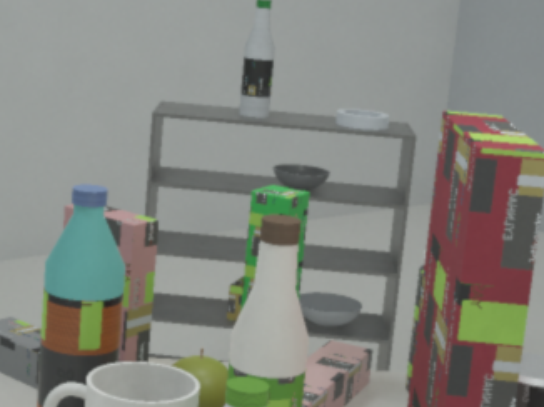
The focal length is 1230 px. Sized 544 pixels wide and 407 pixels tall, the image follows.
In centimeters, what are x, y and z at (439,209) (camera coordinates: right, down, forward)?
(13.8, 0.5, 101.7)

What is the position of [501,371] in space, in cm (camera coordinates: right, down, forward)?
(16.6, 12.2, 90.4)

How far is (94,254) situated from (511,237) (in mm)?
346

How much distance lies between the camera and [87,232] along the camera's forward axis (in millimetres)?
1020

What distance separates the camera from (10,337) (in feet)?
3.898

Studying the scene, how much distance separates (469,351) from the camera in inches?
35.45

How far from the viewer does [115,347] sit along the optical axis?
104.9 cm

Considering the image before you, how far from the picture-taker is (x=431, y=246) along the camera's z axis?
1.045 meters

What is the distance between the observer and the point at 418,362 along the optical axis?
1063 millimetres

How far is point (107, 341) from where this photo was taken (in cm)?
103.6

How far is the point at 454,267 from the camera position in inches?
36.21
